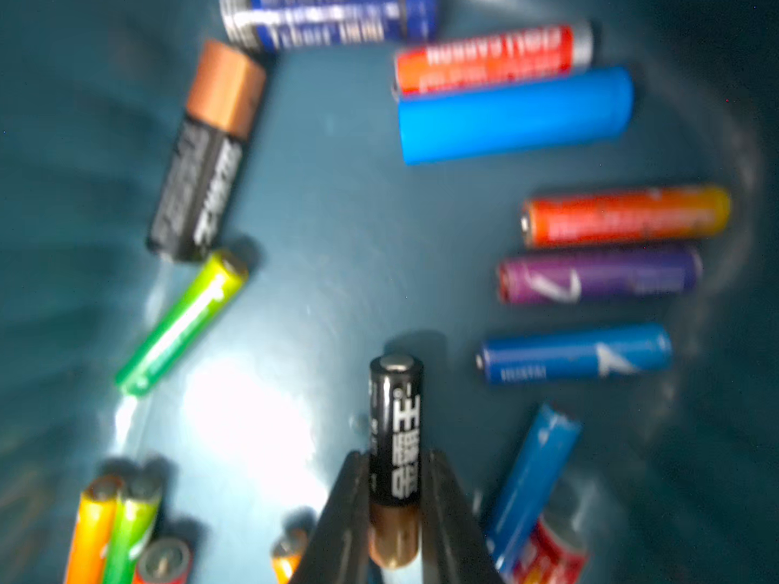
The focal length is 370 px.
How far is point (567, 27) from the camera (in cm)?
7.6
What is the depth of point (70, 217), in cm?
7.6
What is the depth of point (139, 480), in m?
0.099
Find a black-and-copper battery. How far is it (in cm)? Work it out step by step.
Location: (231, 78)
Edge pixels: (174, 260), (238, 51)
Apparent size = √((238 − 174)² + (260 − 51)²) = 219 px
Physical size ≈ 4.5 cm
Depth = focal length × physical size / apparent size = 370 × 4.5 / 219 = 7.6 cm
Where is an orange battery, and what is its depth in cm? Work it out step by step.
Location: (675, 213)
Edge pixels: (624, 192), (628, 242)
Apparent size = √((628 − 624)² + (242 − 192)²) = 50 px
Physical size ≈ 1.1 cm
Depth = focal length × physical size / apparent size = 370 × 1.1 / 50 = 8.1 cm
